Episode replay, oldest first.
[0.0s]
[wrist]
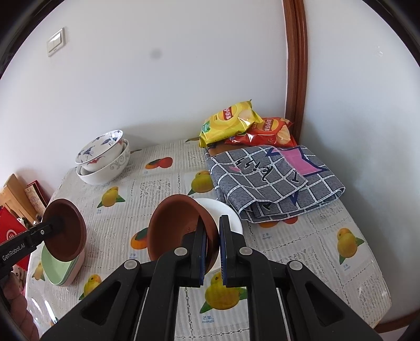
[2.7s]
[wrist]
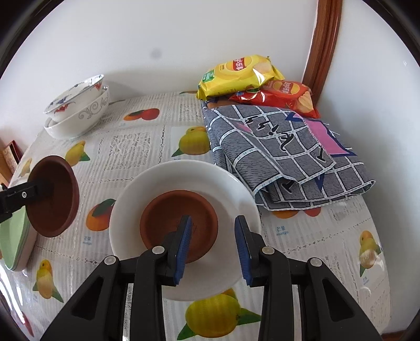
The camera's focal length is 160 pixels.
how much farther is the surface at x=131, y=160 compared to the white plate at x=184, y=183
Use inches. Approx. 2.9 inches.
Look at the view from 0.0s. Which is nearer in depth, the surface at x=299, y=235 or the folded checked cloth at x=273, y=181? The surface at x=299, y=235.
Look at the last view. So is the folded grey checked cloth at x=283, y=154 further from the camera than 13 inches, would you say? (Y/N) N.
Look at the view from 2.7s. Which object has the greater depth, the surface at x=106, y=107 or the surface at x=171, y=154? The surface at x=106, y=107.
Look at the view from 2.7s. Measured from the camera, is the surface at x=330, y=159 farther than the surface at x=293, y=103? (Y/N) N.
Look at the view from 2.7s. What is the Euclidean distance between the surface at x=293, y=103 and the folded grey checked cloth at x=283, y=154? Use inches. Approx. 6.1 inches.
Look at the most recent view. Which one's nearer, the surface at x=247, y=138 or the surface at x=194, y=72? The surface at x=247, y=138.
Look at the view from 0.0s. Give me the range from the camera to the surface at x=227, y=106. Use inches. Approx. 20.3 inches.
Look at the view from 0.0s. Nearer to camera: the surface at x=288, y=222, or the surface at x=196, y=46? The surface at x=288, y=222.
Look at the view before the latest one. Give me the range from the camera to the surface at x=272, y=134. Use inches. Approx. 15.7 inches.
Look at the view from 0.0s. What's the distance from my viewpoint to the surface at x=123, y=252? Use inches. Approx. 9.9 inches.
